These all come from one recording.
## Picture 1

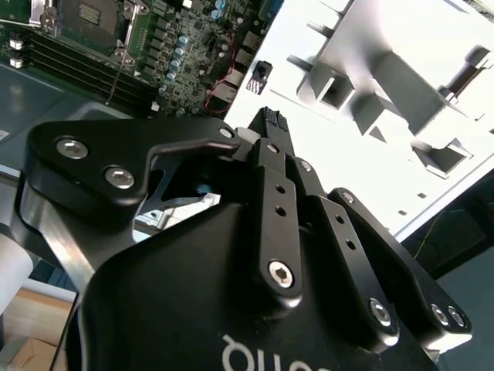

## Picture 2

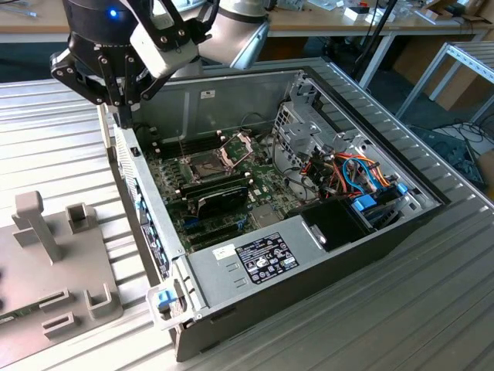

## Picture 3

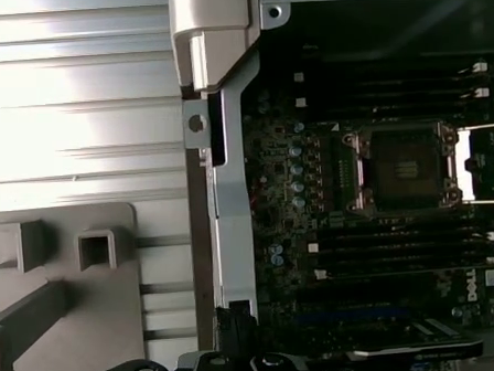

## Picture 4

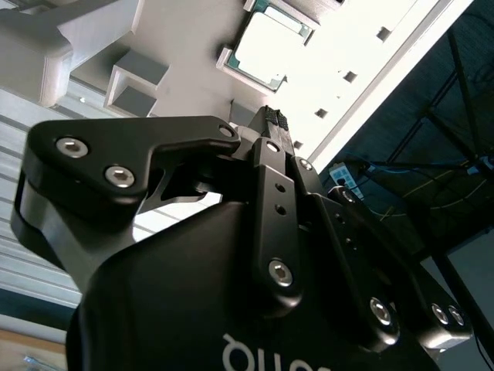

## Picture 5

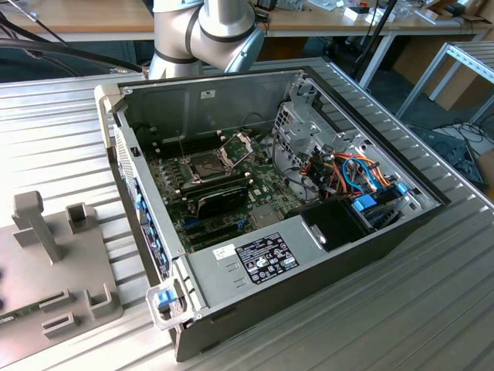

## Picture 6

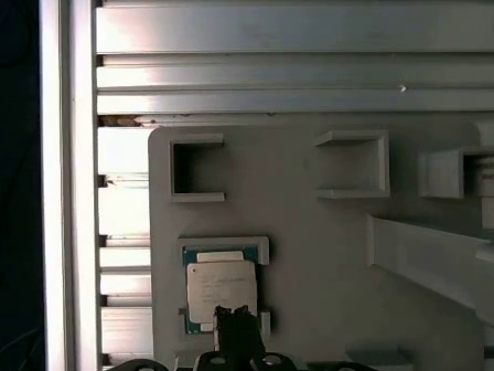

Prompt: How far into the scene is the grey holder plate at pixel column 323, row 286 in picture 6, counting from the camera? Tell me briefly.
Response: Close to 11.4 inches.

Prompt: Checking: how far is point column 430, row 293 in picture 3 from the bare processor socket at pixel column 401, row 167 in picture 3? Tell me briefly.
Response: Close to 4.2 inches.

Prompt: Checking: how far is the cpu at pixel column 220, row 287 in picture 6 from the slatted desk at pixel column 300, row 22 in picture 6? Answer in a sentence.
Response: I get 7.1 inches.

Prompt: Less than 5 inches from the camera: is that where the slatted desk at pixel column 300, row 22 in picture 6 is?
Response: no

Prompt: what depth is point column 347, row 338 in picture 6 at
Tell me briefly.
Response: Somewhere near 11.5 inches.

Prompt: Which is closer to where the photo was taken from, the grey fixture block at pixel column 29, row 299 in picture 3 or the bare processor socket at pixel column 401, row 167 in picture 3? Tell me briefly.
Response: Should be the grey fixture block.

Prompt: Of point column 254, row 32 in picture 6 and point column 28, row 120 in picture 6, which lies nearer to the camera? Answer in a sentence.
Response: Point column 254, row 32 in picture 6 is closer to the camera.

